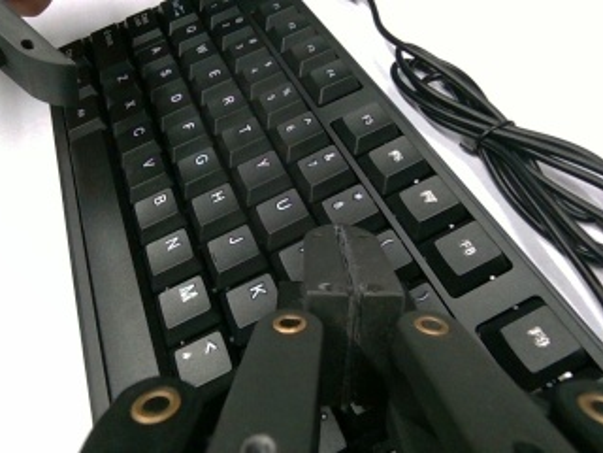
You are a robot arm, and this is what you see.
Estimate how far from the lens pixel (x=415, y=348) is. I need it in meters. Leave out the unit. 0.063
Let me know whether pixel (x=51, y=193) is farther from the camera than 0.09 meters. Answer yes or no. yes
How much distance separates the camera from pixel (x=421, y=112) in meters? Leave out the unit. 0.172
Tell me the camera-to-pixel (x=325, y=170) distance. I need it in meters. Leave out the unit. 0.137
